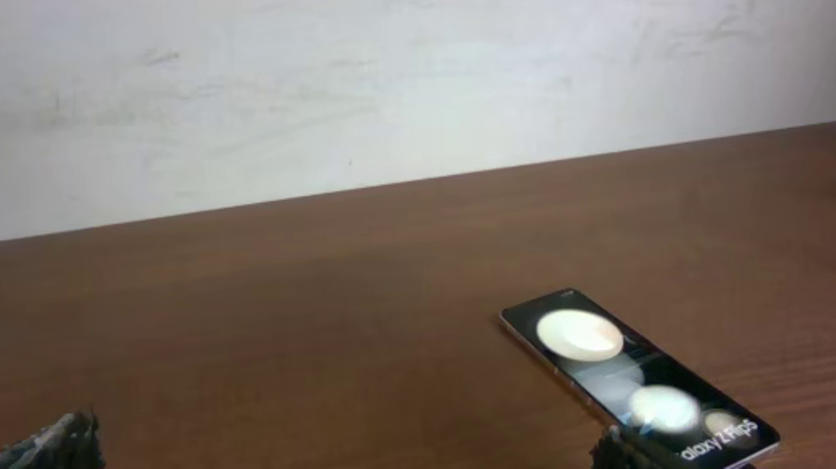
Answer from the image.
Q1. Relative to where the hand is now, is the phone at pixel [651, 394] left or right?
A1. right

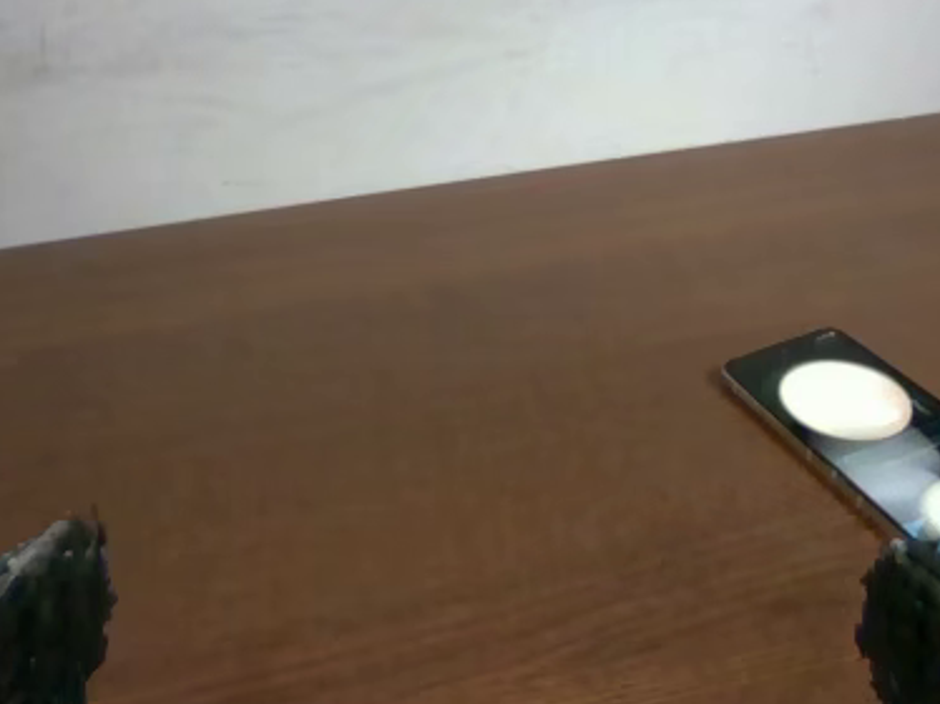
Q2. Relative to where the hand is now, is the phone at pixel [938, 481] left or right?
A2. right

